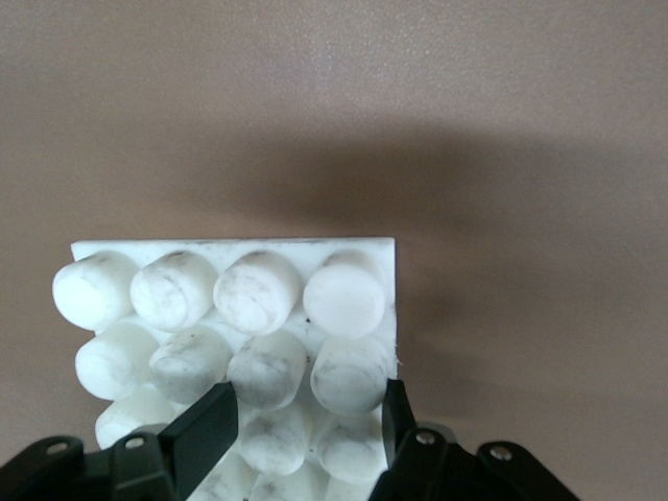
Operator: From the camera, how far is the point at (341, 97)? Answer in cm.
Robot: It's 13.0 cm away.
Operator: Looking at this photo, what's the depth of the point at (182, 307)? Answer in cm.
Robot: Approximately 13.5 cm.
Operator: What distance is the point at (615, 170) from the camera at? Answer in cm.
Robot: Around 12.4 cm.
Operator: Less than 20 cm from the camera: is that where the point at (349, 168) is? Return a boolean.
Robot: true
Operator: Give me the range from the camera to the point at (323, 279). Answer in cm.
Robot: It's roughly 12.5 cm from the lens.
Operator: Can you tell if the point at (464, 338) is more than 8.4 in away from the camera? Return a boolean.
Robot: false
